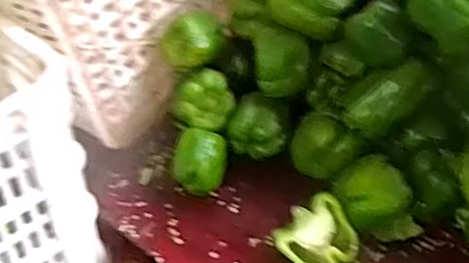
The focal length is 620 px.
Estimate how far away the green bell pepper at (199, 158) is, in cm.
69.4
